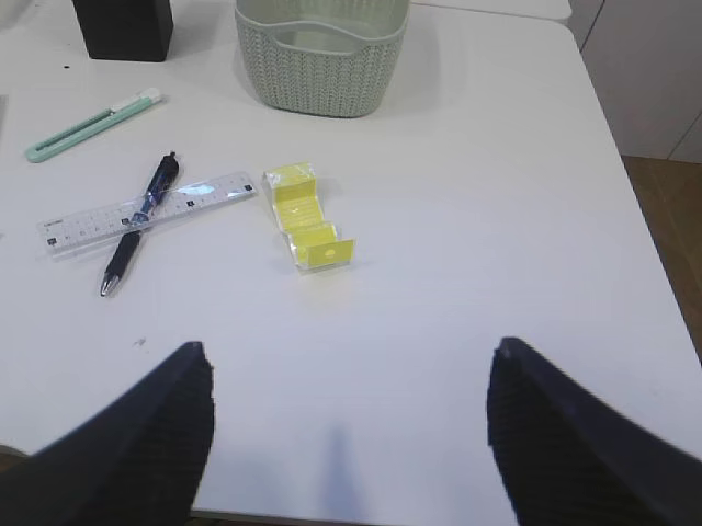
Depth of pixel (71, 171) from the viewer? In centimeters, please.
44.8 centimeters
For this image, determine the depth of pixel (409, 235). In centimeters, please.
44.0 centimeters
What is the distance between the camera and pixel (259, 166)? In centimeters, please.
47.4 centimeters
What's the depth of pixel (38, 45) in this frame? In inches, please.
21.8 inches
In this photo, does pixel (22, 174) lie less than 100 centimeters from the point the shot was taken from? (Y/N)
Y
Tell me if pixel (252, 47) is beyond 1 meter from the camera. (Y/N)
N
